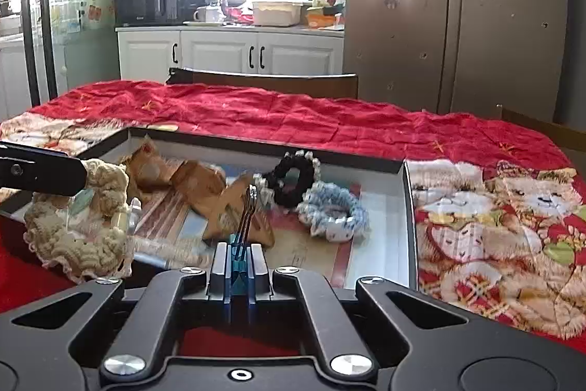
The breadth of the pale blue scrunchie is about 0.059 metres.
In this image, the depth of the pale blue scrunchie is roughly 0.306 metres.
